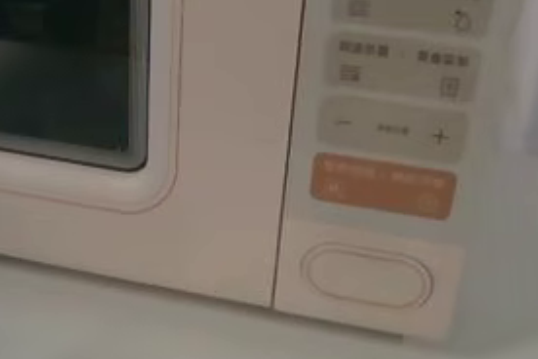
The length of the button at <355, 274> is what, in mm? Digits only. 56
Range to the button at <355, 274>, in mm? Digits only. 338
